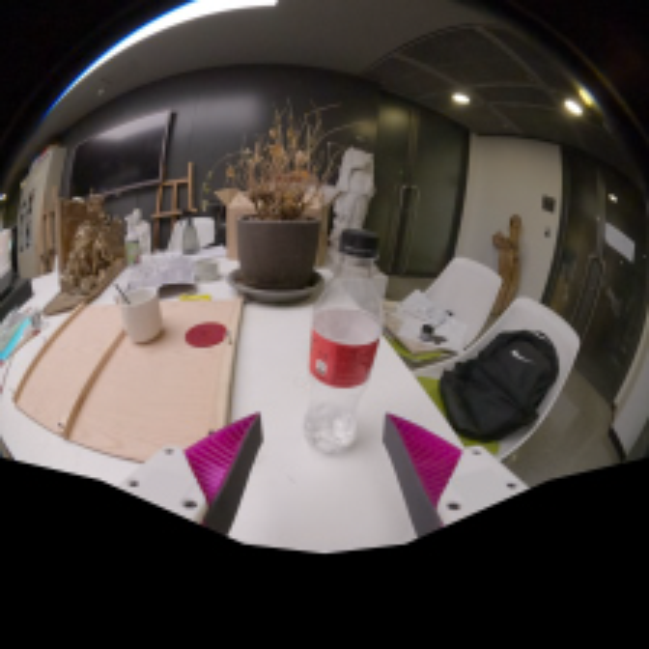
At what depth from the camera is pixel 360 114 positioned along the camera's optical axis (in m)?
2.190

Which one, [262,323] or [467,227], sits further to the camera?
[467,227]

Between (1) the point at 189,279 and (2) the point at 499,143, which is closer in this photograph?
(1) the point at 189,279

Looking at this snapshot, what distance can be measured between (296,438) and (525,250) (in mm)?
3655

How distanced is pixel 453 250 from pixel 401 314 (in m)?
3.179

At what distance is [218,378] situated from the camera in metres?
0.361

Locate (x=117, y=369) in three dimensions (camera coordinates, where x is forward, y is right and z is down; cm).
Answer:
(32.5, -37.0, 8.2)

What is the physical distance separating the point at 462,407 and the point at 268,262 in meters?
0.709

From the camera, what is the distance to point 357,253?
7.18 inches

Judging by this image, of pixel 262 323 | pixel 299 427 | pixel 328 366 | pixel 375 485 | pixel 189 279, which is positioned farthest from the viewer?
pixel 189 279

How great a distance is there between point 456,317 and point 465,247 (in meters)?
3.049

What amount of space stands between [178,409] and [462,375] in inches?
33.02

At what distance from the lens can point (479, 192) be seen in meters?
3.003

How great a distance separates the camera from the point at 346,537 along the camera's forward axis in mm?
178

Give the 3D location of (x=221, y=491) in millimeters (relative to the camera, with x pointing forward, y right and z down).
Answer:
(73, -39, 63)

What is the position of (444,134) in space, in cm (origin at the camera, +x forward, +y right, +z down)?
(259.9, 174.9, -277.8)

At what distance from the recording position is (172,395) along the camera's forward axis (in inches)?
12.22

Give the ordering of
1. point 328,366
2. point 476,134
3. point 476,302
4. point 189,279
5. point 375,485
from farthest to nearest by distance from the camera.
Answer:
point 476,134 → point 476,302 → point 189,279 → point 375,485 → point 328,366

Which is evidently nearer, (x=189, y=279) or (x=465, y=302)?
(x=189, y=279)

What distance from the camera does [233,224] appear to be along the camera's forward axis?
871 millimetres

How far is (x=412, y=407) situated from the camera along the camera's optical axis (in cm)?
35.4

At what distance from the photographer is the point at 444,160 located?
282.4 centimetres

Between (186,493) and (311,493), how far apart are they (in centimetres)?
20.5
